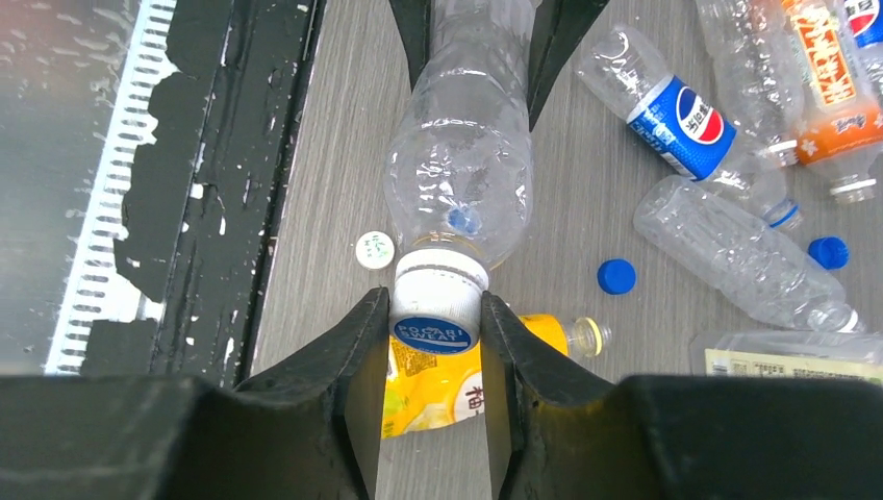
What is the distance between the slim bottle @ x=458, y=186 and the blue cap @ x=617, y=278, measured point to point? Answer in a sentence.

That's roughly 10.6 inches.

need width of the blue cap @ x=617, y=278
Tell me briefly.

roughly 1.3 inches

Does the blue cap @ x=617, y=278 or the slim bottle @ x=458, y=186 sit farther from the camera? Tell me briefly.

Probably the blue cap.

